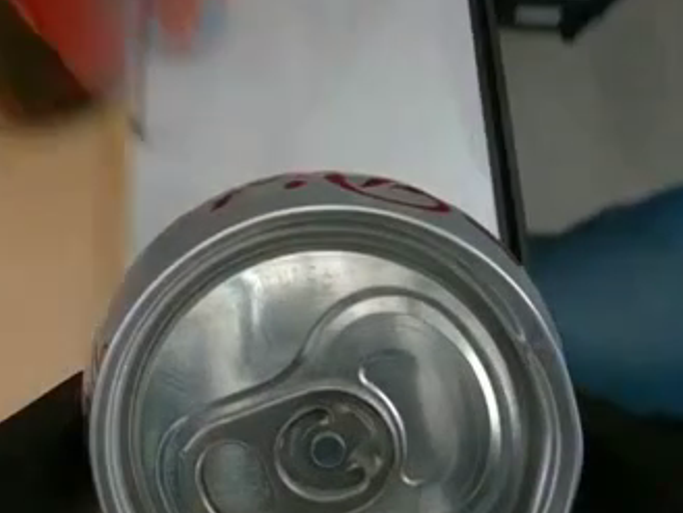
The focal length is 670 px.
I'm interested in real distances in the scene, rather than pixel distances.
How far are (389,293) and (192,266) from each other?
0.078 feet

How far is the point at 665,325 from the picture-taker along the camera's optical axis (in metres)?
0.575

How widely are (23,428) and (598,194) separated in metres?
1.610

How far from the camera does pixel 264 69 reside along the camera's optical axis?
408mm

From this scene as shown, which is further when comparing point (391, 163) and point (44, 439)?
point (391, 163)

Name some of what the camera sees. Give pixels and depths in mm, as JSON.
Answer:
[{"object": "silver can", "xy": [333, 428], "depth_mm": 81}]

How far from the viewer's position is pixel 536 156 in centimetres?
156.4

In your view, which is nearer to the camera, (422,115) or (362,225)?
(362,225)

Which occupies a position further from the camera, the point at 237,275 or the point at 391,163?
the point at 391,163

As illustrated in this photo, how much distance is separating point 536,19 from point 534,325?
2.250 feet

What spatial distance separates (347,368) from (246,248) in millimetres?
19

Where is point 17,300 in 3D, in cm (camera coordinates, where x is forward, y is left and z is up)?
(18.7, 9.6, -1.3)

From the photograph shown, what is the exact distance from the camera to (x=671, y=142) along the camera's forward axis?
5.514 ft

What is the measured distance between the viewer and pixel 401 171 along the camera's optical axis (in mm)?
418

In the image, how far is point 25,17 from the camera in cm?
14.7

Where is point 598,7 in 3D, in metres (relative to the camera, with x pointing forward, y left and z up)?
(0.696, -0.240, 0.237)

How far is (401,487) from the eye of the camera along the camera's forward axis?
8.2 cm

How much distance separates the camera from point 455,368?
0.083 m
